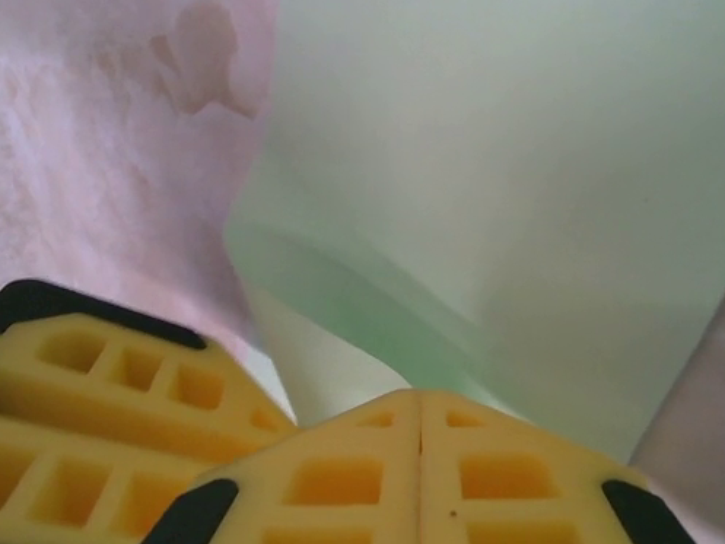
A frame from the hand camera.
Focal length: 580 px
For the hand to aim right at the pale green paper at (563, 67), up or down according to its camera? up
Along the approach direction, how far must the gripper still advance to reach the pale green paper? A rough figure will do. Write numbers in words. one centimetre
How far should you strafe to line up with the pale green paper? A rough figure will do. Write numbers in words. two centimetres right
